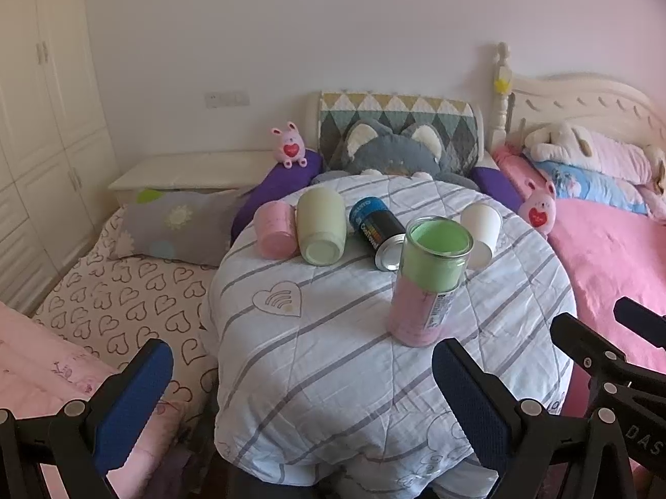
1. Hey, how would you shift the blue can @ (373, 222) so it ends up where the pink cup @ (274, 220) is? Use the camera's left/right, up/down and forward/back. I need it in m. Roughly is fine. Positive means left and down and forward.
0.14, 0.00, 0.02
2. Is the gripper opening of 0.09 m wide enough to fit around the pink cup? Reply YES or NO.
YES
